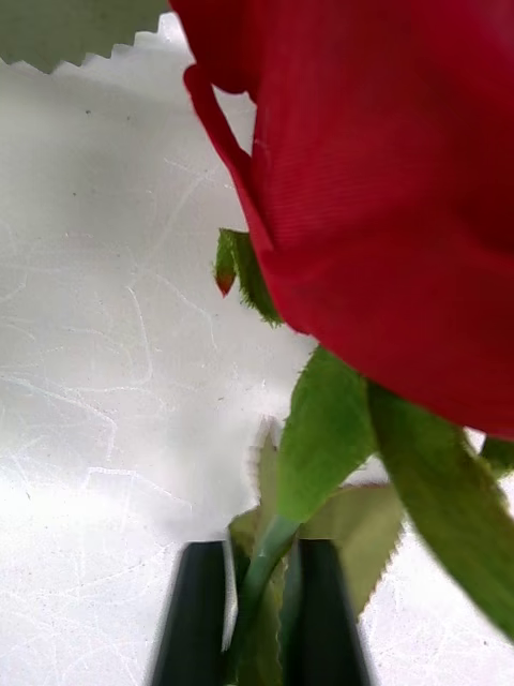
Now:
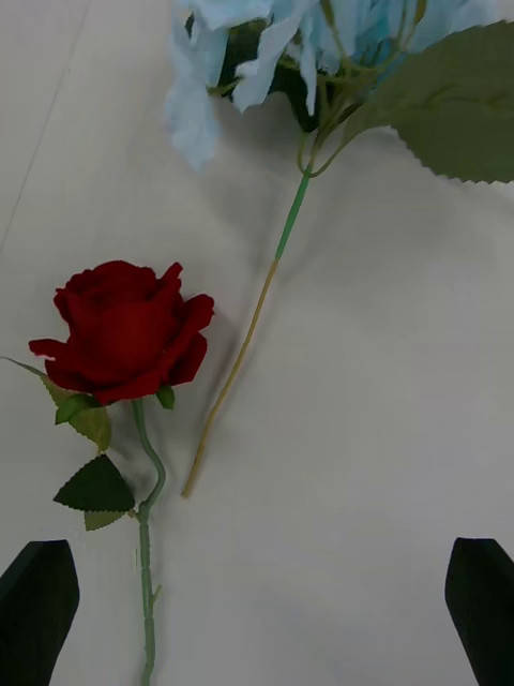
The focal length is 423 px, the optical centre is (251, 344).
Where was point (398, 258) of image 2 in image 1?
[49, 306]
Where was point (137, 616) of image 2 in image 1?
out of view
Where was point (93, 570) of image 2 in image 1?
out of view
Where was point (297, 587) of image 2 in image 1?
out of view
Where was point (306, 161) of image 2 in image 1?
out of view
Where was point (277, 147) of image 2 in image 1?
out of view
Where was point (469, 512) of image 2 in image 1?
out of view
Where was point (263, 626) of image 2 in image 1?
out of view
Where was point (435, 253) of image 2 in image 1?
[117, 271]
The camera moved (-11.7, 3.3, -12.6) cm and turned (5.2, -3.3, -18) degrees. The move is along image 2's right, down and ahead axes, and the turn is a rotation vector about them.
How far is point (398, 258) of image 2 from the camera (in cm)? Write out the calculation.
In image 1: (49, 306)
Lens distortion: small
Without the rotation = (49, 306) rotated by (-5.2, 3.3, 18) degrees = (94, 290)
Shift in x = 94 - 398 = -304 px
Pixels from centre = 94 - 251 = -157 px
Depth = (focal length * move right - pixels from centre * move ahead) / shift = (423 * (-11.7) - (-157) * (-12.6)) / (-304) = (-4949.1 - 1978.2) / (-304) = -6927.3 / (-304) = 22.8 cm
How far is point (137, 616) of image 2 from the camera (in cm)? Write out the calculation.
In image 1: out of view, so can't triangulate
Depth by eye ~ 27.7 cm
